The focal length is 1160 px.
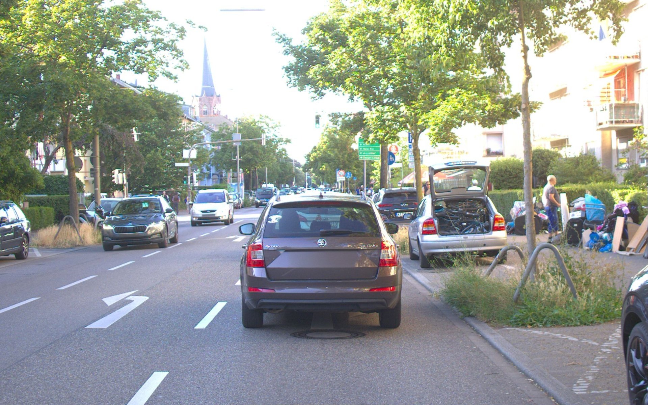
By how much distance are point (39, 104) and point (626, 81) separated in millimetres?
30705

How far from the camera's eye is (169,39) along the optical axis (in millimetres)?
34856

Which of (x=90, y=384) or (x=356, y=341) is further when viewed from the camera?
(x=356, y=341)

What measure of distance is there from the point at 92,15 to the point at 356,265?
2428 cm

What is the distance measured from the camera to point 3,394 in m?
8.58

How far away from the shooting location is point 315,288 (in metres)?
11.3

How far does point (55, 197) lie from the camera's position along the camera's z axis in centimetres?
5515

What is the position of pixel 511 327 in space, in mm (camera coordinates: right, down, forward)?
(2079, 1408, 12695)

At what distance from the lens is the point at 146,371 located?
9749 millimetres

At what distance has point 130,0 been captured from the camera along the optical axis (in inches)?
1381

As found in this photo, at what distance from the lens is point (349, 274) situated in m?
11.5

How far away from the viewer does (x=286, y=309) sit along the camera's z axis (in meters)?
11.4

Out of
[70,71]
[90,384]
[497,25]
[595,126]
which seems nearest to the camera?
[90,384]

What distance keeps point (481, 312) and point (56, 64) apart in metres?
28.5

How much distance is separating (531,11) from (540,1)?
677mm

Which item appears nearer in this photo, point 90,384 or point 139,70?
point 90,384

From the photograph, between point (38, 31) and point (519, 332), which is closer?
point (519, 332)

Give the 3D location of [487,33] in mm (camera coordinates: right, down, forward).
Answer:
(2291, -2253, 15951)

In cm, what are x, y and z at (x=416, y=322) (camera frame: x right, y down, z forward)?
(110, 143, 1339)

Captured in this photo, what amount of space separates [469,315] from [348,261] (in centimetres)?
270

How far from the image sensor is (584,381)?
9.16 meters

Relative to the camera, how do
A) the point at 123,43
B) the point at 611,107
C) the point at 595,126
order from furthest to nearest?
1. the point at 595,126
2. the point at 611,107
3. the point at 123,43

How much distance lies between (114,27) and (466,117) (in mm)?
13019
